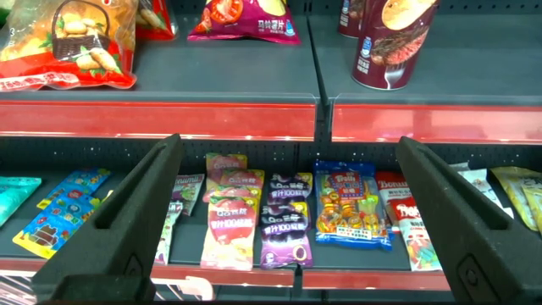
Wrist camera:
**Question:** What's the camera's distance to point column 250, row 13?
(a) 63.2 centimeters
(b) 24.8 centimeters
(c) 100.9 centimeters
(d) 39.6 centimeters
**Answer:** (d)

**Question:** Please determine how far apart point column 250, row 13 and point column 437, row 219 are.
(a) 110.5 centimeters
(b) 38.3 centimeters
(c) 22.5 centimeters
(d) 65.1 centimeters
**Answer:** (b)

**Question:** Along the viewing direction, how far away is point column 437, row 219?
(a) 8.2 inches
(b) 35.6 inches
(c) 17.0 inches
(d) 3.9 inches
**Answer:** (d)

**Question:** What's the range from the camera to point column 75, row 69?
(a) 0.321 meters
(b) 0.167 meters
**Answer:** (a)

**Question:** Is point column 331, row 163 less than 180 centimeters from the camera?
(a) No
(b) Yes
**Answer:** (b)

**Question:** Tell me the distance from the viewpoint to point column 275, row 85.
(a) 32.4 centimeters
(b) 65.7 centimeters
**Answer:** (a)

